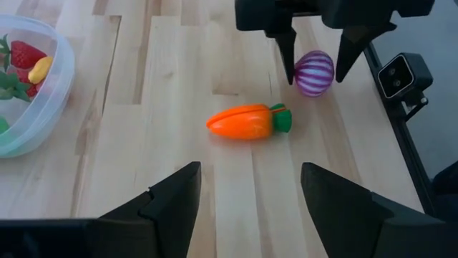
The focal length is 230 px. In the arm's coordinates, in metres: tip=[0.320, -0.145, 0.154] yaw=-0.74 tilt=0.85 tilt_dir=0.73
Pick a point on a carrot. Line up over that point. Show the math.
Carrot: at (246, 121)
Going straight down, the gripper lands at: (225, 218)
Offset right in the image: about 0.018 m
Offset up in the image: about 0.091 m
Image right, in the arm's axes = (cos(yaw), sin(yaw)) = (cos(-0.74), sin(-0.74)) = (0.738, -0.674)
Image up, in the arm's axes = (-sin(yaw), cos(yaw)) = (0.674, 0.738)
Move = offset right * image right + offset up * image up = 0.018 * (0.738, -0.674) + 0.091 * (0.674, 0.738) = (0.075, 0.055) m
Target = tip + move = (0.320, -0.145) + (0.075, 0.055) = (0.395, -0.090) m
Distance to move = sqrt(0.075^2 + 0.055^2) = 0.093 m
Lined up to begin with (within 0.02 m)? 0.093 >= 0.02, so no
